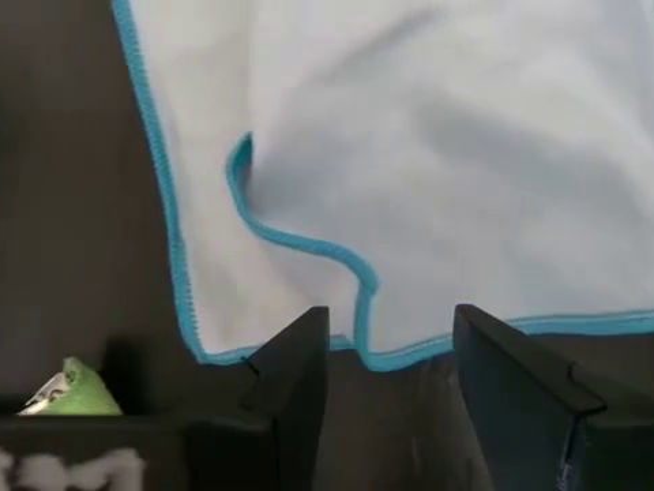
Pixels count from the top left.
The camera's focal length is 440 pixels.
The actual distance between the point at (463, 352) and the point at (538, 75) is close to 9.9 centimetres.
The scene depth at the point at (572, 57) is 13.8 centimetres.
From where the picture was taken, the point at (19, 382) is about 20.9 centimetres away.
In the real scene, the point at (468, 52) and the point at (497, 146) are separated by 3.3 centimetres, point to point.
Measured from the camera, the point at (462, 104) is 14.7 centimetres away.
Comparing the point at (463, 352) with the point at (468, 52), the nearer to the camera is the point at (463, 352).
The range from the camera to the point at (538, 75) is 14.1 centimetres.
